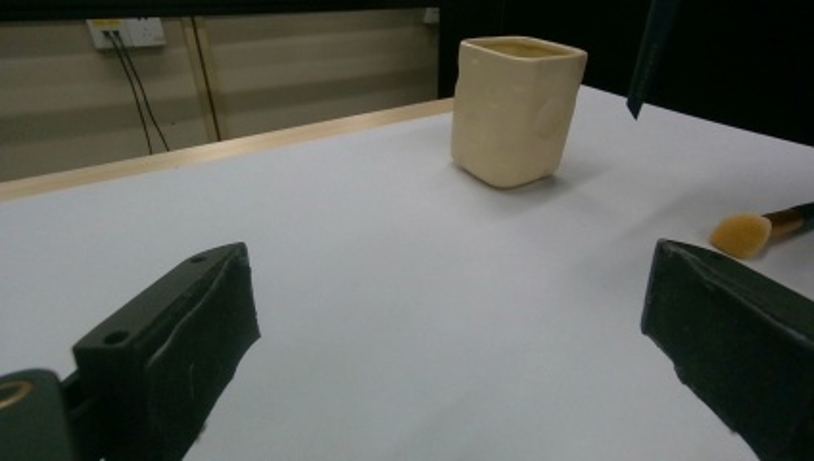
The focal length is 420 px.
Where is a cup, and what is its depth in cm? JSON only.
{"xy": [517, 108], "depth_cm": 31.3}
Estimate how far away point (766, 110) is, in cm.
73.7
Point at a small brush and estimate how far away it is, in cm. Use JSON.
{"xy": [757, 231], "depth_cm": 28.3}
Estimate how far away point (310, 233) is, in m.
0.30
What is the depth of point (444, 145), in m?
0.43
